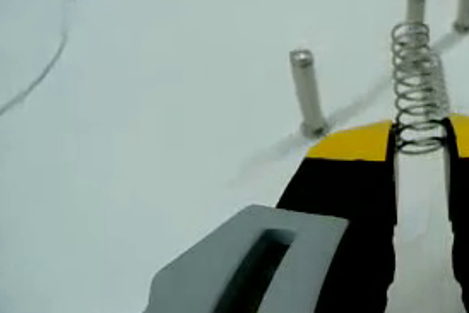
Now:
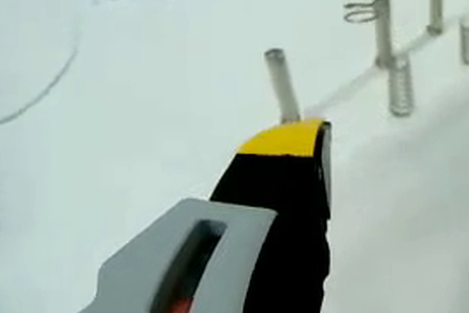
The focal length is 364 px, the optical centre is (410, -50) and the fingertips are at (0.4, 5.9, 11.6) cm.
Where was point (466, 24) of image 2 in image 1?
out of view
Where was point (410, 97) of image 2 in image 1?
[445, 98]
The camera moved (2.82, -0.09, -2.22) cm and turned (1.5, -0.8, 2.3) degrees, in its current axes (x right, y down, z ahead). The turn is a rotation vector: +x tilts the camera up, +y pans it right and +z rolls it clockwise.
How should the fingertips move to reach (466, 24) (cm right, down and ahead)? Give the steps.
Match in image 1: out of view, so can't triangulate
Depth by eye ≈ 30.1 cm
Right of the camera ≈ 4.7 cm
Down from the camera ≈ 6.3 cm
From the fingertips = (right, down, depth) - fingertips = (4.7, 6.3, 30.1) - (0.4, 5.9, 11.6) = (4.3, 0.4, 18.5) cm
If I closed now, would that point be between the fingertips? no
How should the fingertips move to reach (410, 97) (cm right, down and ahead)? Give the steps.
Match in image 1: (445, 98)
Lens distortion: large, but it has little effect on this depth
Corrected for the turn = (445, 98) rotated by (-1.5, 0.8, -2.3) degrees = (457, 108)
Disparity in x = 457 - 410 = 47 px
Pixels from centre = 457 - 410 = 47 px
Depth = (focal length · move right - pixels from centre · move ahead) / disparity = (364 · 2.82 - 47 · (-2.22)) / 47 = (1026.48 - (-104.34)) / 47 = 1130.82 / 47 = 24.1 cm
Right of the camera ≈ 0.0 cm
Down from the camera ≈ 10.3 cm
From the fingertips = (right, down, depth) - fingertips = (0.0, 10.3, 24.1) - (0.4, 5.9, 11.6) = (-0.4, 4.4, 12.5) cm
If I closed now, would that point be between the fingertips? no
